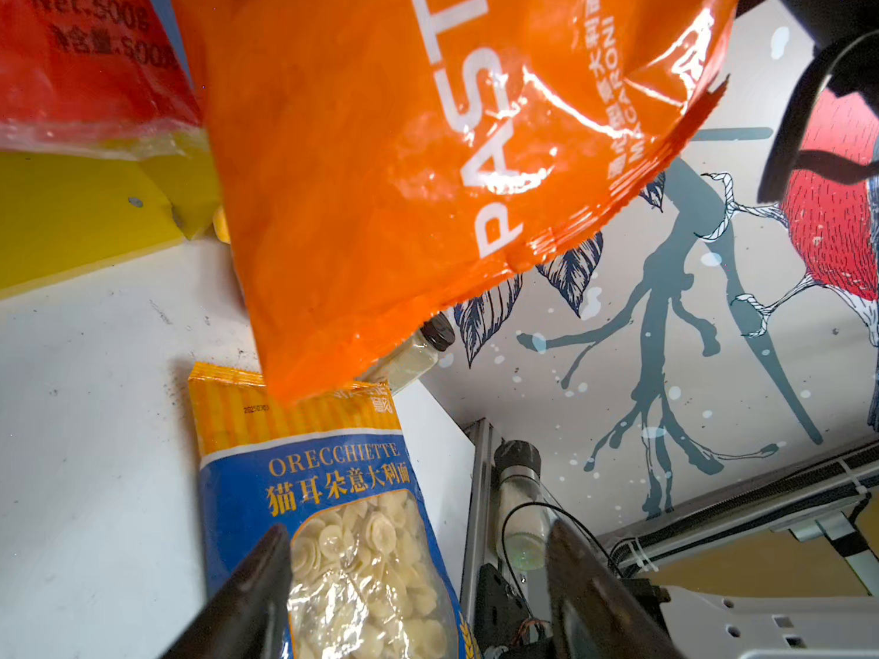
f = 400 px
Taken left-right from the claw, the small jar located at x=412, y=358 is located 0.1 cm right.
The horizontal offset in the image from the tool tip to the orange PASTATIME bag located at x=439, y=117 is 0.7 cm right.
Measured from the fingertips, the orecchiette bag located at x=307, y=465 is 18.2 cm away.
Depth-wise, along the approach, the small jar located at x=412, y=358 lies in front of the fingers by 26.2 cm.
The distance between the lens and the orange PASTATIME bag located at x=439, y=117 is 9.1 cm.
